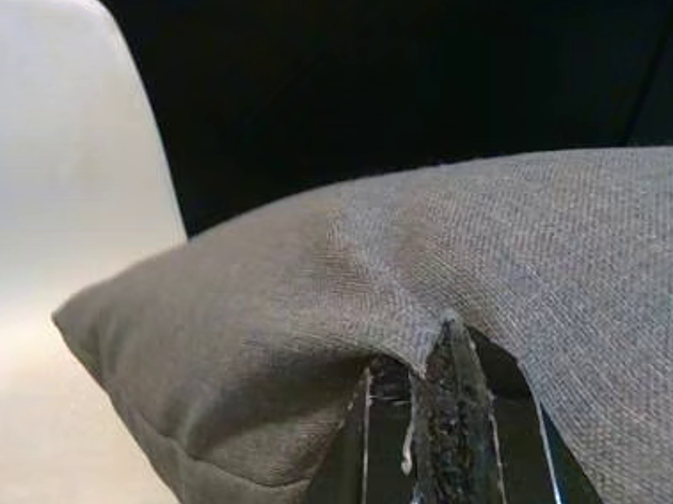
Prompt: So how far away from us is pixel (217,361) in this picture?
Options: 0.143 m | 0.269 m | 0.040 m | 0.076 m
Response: 0.143 m

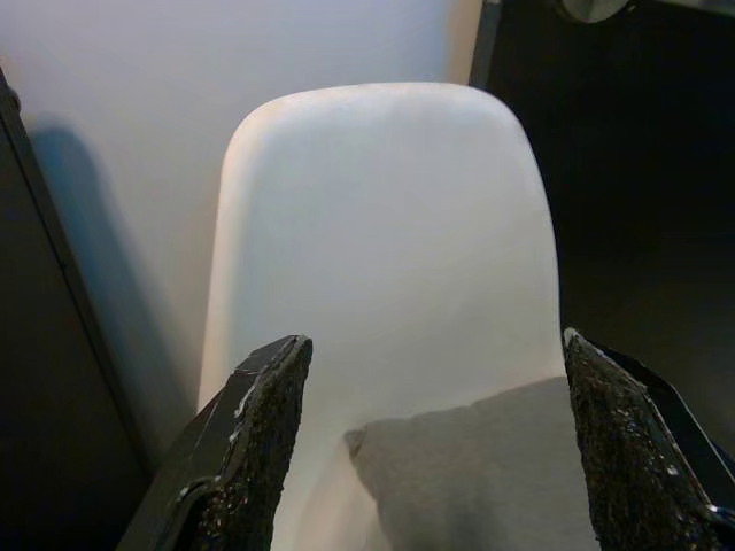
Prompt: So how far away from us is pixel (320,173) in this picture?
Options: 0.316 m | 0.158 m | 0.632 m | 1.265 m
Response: 0.316 m

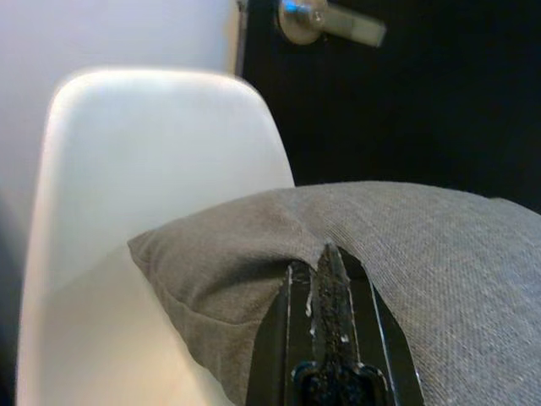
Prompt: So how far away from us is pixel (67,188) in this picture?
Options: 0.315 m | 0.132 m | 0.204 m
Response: 0.315 m

